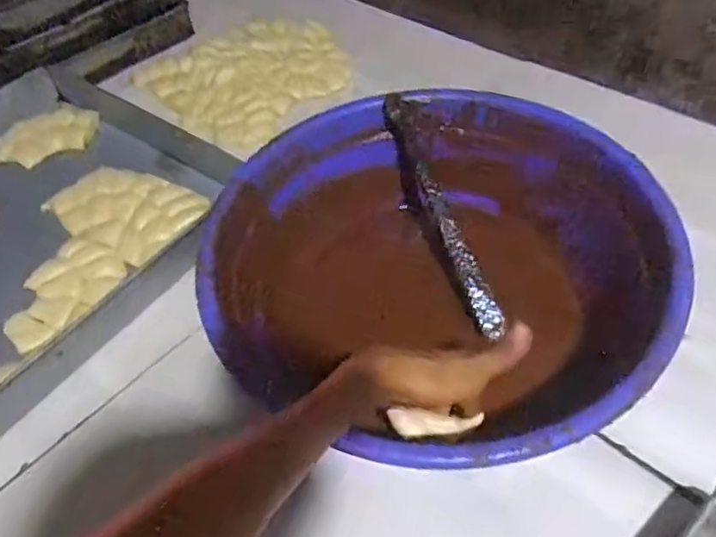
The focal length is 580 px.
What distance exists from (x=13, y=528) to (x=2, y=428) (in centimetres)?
9.7

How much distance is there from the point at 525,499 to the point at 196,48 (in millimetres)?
876

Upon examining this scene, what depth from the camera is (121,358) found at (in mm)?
682

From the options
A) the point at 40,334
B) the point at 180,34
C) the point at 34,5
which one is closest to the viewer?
the point at 40,334

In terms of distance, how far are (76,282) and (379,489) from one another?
438 millimetres

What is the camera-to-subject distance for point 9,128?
2.985 ft

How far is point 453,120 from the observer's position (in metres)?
0.657

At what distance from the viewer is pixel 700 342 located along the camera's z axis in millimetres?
599

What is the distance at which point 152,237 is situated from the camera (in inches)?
28.25

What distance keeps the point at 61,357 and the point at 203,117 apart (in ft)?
1.464

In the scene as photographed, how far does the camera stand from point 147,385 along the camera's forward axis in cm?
62.0

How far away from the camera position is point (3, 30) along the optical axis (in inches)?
34.72

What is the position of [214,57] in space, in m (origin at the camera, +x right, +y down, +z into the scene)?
(-0.245, -0.359, 0.990)

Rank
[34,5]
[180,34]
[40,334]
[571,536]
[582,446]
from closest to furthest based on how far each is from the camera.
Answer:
[571,536]
[582,446]
[40,334]
[34,5]
[180,34]

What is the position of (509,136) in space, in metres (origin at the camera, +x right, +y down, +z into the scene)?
(0.168, -0.146, 0.642)

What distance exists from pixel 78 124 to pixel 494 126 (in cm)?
62.2

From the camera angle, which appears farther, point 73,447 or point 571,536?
point 73,447

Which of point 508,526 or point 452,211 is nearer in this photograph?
point 508,526

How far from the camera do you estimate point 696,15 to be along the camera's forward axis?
41.97 inches

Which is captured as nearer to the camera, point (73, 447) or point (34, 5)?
point (73, 447)

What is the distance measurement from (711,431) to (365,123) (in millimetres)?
466

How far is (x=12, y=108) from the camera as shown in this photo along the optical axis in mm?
913

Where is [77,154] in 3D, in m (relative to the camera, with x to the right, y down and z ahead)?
(-0.423, -0.172, 0.878)
